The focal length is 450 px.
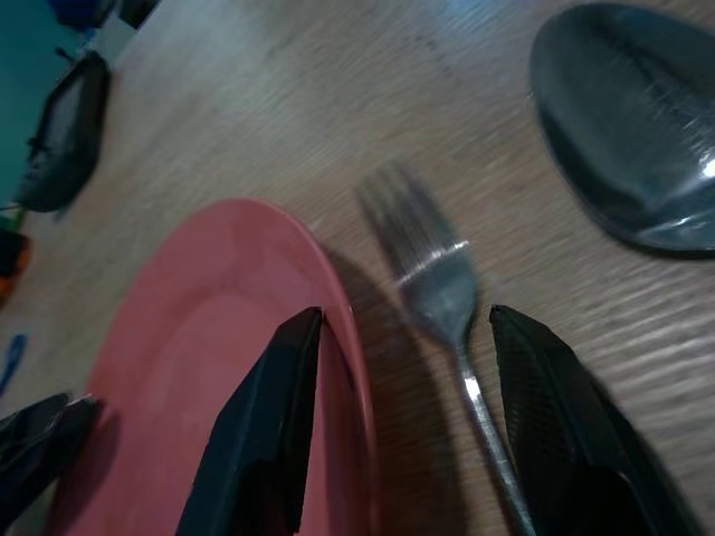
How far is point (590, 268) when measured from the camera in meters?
0.105

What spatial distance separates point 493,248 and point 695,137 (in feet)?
0.162

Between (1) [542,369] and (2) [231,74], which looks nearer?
(1) [542,369]

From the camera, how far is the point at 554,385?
7.5 centimetres

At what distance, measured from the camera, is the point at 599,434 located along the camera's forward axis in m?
0.067

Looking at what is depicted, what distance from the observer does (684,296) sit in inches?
3.66

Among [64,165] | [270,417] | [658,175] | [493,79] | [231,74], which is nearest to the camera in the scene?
[270,417]

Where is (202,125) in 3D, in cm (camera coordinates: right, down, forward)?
(-10.0, -8.9, 29.1)

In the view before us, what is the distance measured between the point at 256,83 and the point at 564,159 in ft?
0.650

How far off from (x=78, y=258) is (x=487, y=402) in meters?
0.374

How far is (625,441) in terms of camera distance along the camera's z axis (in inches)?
2.70

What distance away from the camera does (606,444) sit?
0.065 metres

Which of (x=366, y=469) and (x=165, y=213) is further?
(x=165, y=213)

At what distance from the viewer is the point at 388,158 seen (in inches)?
6.52

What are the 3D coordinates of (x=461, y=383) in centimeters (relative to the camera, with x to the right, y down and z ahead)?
(2.6, 3.0, 11.2)

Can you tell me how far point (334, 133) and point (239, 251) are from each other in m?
0.068

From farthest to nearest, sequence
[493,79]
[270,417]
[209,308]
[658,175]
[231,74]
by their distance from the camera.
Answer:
[231,74]
[209,308]
[493,79]
[658,175]
[270,417]

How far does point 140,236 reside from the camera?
302 millimetres

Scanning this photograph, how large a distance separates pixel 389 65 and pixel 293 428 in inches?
6.12

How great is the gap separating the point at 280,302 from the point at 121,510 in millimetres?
110

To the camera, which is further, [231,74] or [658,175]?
[231,74]

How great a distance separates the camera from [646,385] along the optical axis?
9.2 cm

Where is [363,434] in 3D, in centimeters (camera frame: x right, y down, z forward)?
(0.1, 3.4, 8.8)
